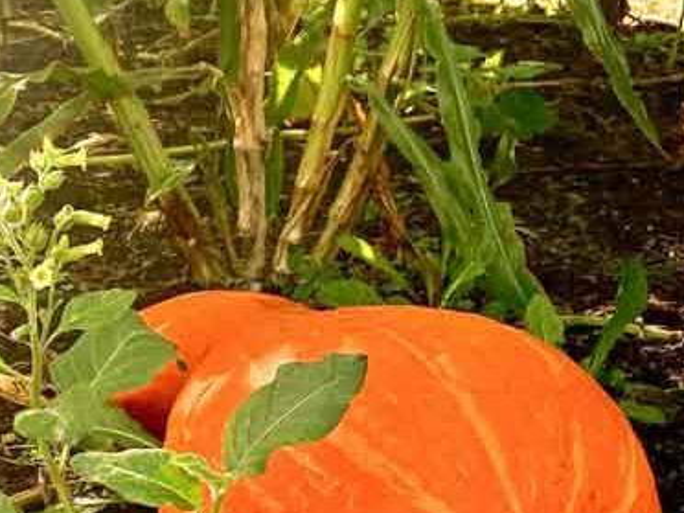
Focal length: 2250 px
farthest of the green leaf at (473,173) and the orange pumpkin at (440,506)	the green leaf
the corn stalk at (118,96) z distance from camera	2.10m
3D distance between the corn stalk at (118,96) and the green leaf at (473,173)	0.34m
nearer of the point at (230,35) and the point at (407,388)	the point at (407,388)
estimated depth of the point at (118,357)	1.67m
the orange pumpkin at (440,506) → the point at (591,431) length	0.15m
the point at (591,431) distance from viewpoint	1.77m
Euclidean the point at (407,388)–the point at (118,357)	0.24m
